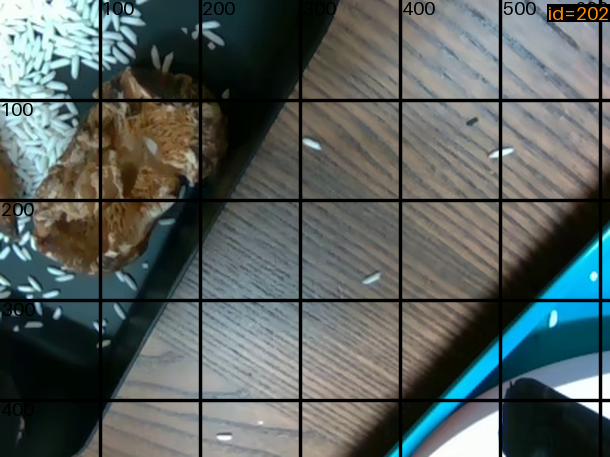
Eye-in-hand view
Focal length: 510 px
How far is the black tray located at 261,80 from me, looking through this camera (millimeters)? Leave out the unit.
146

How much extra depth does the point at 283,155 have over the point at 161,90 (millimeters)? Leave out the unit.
26

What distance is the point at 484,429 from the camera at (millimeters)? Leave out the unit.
169

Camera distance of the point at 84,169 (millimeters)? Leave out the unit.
135

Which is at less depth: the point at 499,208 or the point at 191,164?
point at 191,164

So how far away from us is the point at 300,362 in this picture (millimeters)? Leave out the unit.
189

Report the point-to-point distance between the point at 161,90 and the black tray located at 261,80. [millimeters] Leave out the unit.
30

